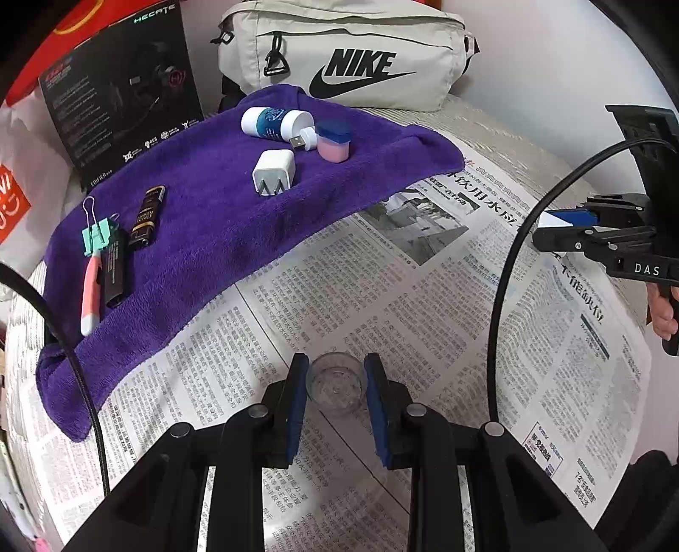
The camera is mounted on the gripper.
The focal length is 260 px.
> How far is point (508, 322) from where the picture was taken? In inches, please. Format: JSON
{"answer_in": 5.2}
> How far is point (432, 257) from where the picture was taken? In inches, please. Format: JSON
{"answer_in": 6.3}
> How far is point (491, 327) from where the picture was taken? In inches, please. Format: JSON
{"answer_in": 5.2}
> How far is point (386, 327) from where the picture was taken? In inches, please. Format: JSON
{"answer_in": 5.4}
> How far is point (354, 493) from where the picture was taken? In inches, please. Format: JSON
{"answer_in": 3.6}
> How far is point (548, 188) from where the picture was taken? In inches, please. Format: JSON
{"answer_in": 8.6}
